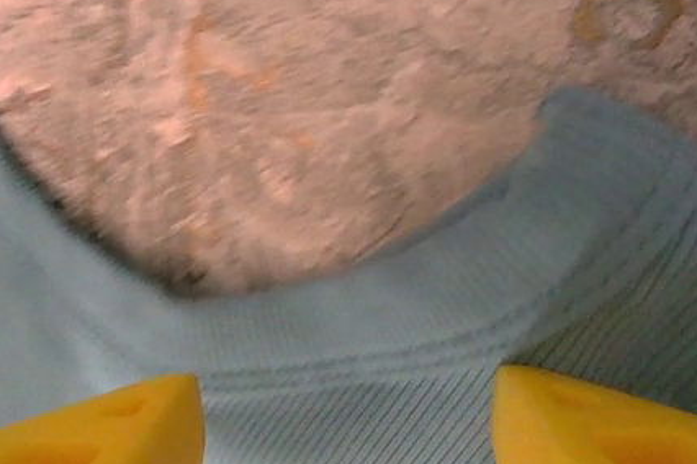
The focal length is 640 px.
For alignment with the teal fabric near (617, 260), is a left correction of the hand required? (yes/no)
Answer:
no
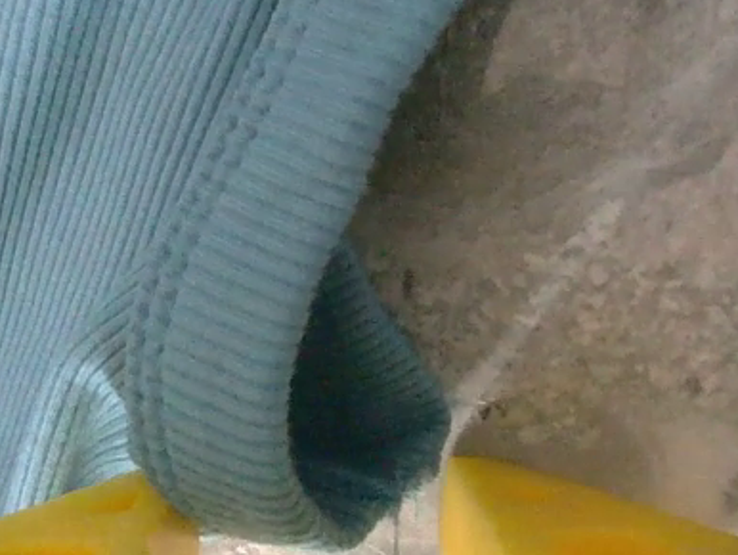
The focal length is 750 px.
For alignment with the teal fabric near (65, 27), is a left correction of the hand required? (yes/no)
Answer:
yes
